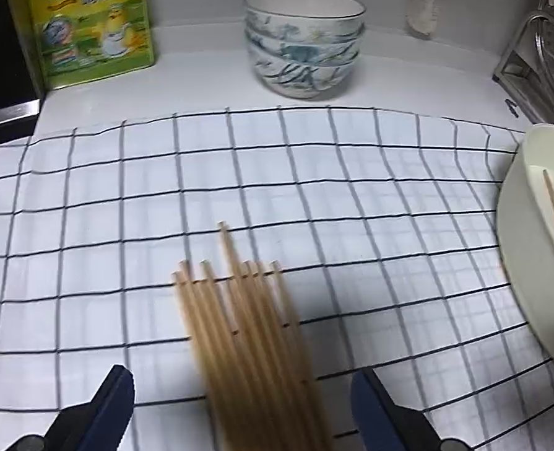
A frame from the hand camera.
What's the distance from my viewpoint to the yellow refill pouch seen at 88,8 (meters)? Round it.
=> 0.33 m
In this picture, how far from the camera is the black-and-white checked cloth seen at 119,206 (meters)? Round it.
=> 0.28 m
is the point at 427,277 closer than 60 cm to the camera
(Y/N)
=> Y
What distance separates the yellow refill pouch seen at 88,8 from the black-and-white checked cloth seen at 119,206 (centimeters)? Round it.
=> 24 cm
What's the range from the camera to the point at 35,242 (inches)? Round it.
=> 10 in
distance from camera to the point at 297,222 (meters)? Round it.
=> 0.29 m
